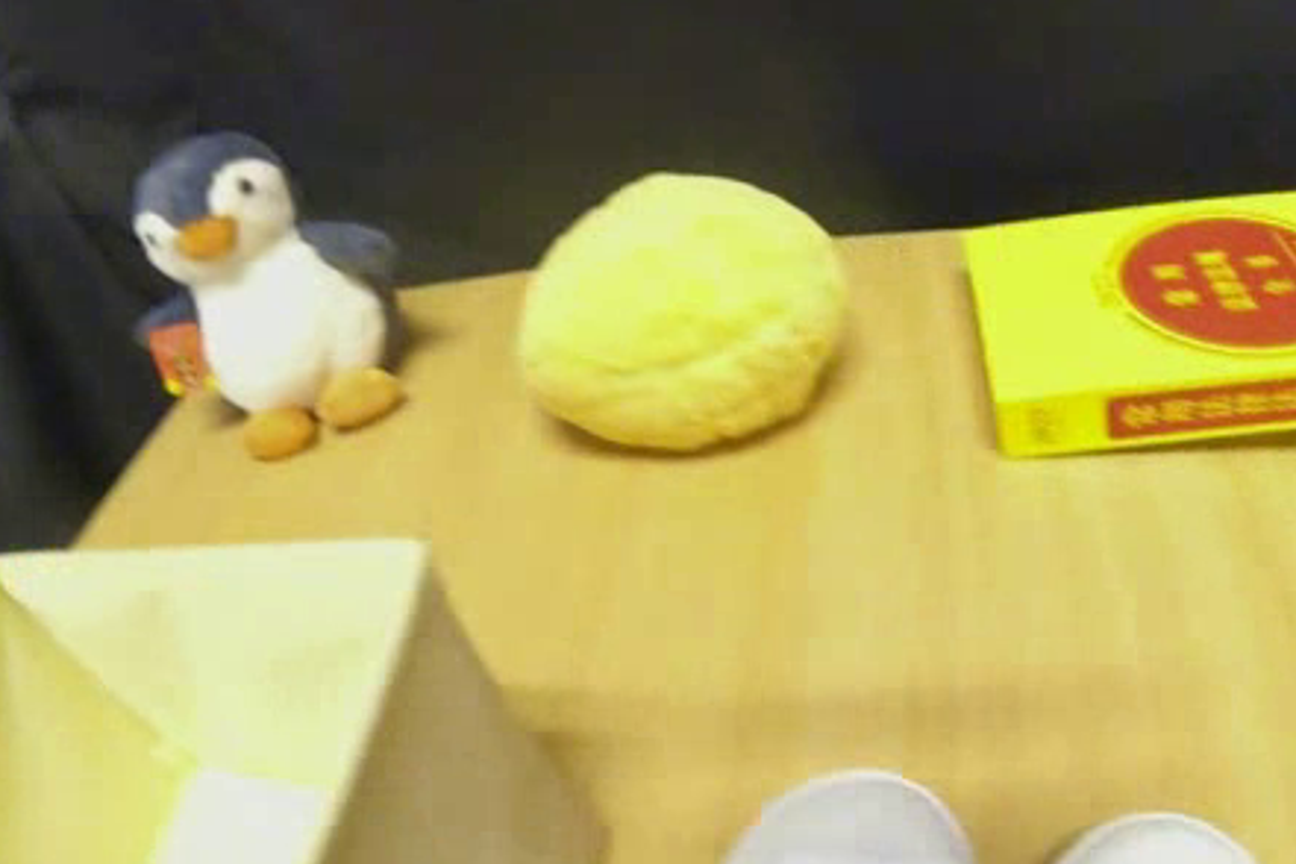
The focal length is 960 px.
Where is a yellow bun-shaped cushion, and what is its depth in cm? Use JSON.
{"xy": [677, 333], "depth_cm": 40.8}
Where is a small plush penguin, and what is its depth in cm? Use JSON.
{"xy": [283, 274], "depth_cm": 52.2}
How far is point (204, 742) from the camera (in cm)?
36.6
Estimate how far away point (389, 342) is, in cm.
58.5
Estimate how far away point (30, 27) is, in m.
0.685
